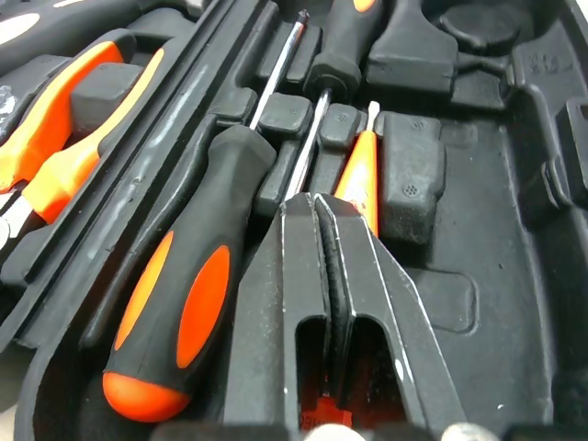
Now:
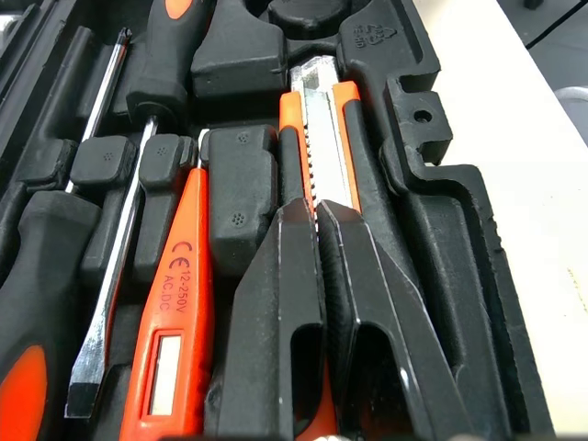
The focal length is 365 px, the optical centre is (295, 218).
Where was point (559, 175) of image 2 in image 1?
out of view
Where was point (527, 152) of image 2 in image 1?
out of view
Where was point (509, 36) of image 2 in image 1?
out of view
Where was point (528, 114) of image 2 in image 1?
out of view
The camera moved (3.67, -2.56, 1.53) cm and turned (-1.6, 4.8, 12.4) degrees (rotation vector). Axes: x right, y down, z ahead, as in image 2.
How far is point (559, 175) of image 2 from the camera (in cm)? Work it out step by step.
Same point in image 1: out of view, so can't triangulate
Estimated depth ≈ 14.5 cm
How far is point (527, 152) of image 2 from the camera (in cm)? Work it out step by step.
Same point in image 1: out of view, so can't triangulate
Estimated depth ≈ 15.3 cm
